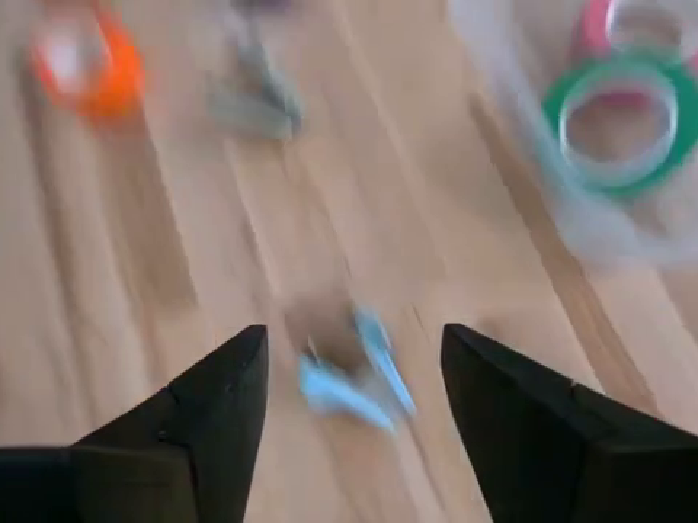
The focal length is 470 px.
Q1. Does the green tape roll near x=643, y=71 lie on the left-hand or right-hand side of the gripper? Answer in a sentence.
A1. Aligning the TCP with the green tape roll near x=643, y=71 requires a shift to the right.

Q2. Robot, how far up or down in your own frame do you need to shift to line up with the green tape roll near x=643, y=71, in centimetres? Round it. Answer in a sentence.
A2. According to the wrist camera, the green tape roll near x=643, y=71 sits relative to the claw's center line at 6cm up.

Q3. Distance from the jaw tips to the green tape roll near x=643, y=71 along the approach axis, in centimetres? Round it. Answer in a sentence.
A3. Measured along the approach axis, the fingertips are short of the green tape roll near x=643, y=71 by 11cm.

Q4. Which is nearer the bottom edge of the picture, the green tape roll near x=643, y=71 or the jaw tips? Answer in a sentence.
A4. The jaw tips are closer to the bottom edge than the green tape roll near x=643, y=71.

